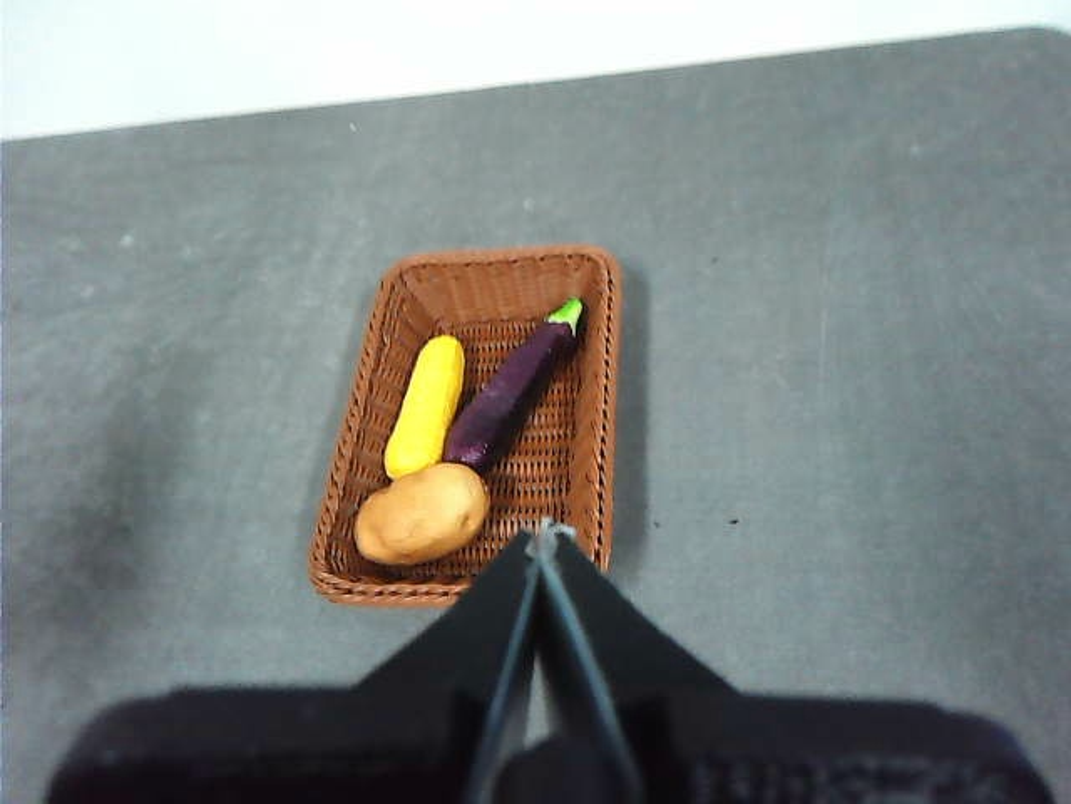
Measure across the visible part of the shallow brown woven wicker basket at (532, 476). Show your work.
True size ≈ 18.7 cm
Opposite edges: (343, 420), (613, 431)
Size in pixels = √((613 - 343)² + (431 - 420)²) = 270 px
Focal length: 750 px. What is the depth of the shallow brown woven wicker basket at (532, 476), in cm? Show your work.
Distance = focal length × true size / size in pixels = 750 × 18.7 / 270 = 51.9 cm
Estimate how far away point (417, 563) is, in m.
0.516
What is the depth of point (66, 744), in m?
0.495
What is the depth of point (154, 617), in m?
0.536
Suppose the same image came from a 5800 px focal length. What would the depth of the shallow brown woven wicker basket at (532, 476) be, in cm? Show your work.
Distance = focal length × true size / size in pixels = 5800 × 18.7 / 270 = 401.7 cm
